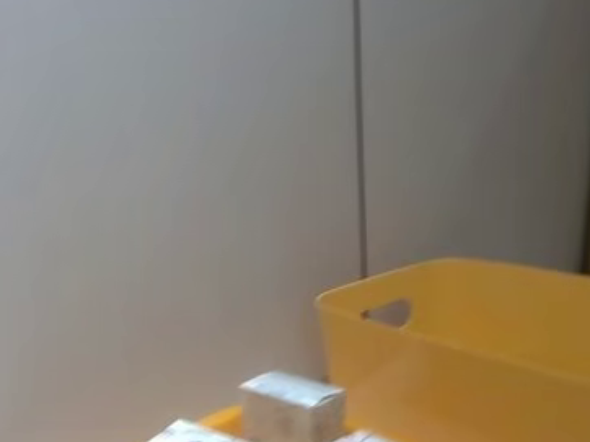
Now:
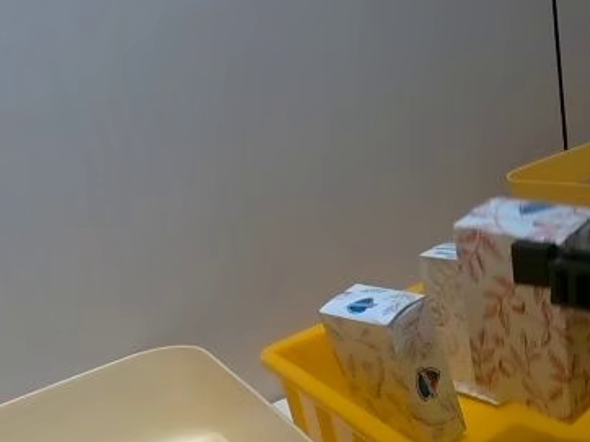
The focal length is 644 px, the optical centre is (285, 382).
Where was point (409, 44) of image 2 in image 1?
[236, 167]
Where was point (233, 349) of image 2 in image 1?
out of view
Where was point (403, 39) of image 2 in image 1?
[230, 162]
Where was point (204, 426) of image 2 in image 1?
out of view
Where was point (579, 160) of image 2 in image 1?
[376, 288]
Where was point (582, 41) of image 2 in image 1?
[383, 184]
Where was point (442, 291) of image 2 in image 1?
[261, 424]
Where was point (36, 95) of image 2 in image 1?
out of view
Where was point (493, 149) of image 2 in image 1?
[304, 271]
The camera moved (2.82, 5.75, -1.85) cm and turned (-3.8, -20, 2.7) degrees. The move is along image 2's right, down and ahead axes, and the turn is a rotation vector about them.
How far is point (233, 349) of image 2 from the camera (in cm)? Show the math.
In image 1: out of view, so can't triangulate
Depth: about 51.0 cm
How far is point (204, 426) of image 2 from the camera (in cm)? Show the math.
In image 1: out of view, so can't triangulate
Depth: about 48.7 cm
